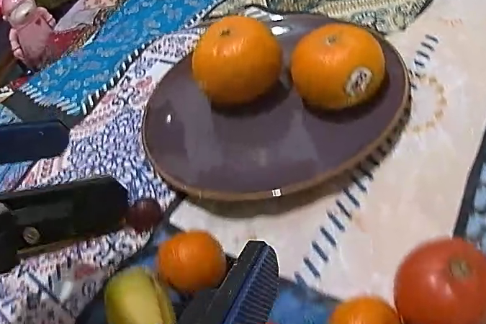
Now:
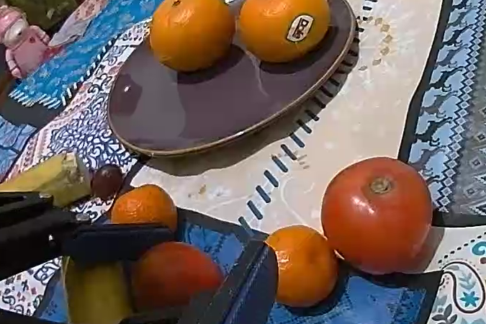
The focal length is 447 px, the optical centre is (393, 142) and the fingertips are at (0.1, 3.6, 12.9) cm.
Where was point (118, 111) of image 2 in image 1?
[162, 145]
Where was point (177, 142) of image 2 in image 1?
[223, 184]
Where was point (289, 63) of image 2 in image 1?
[339, 112]
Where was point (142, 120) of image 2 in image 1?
[187, 158]
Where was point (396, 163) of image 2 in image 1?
[465, 243]
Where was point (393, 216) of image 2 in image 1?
[468, 299]
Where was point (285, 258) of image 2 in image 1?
out of view
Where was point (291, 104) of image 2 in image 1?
[349, 161]
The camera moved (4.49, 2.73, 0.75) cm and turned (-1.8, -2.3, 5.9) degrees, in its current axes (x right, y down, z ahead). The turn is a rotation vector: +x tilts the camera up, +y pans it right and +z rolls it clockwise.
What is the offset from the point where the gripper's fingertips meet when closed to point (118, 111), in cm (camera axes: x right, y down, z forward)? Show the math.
Match in image 1: (162, 145)
Lens distortion: too large to triangulate
Estimated depth ≈ 28.3 cm
Right of the camera ≈ -20.3 cm
Down from the camera ≈ -2.3 cm
From the fingertips = (right, down, depth) - fingertips = (-20.3, -2.3, 28.3) - (0.1, 3.6, 12.9) = (-20.4, -5.9, 15.4) cm
Between the fingers? no
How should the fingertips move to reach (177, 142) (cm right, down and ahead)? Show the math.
Match in image 1: (223, 184)
Lens distortion: too large to triangulate
Estimated depth ≈ 25.9 cm
Right of the camera ≈ -13.7 cm
Down from the camera ≈ 0.0 cm
From the fingertips = (right, down, depth) - fingertips = (-13.7, 0.0, 25.9) - (0.1, 3.6, 12.9) = (-13.8, -3.6, 13.0) cm
Between the fingers? no
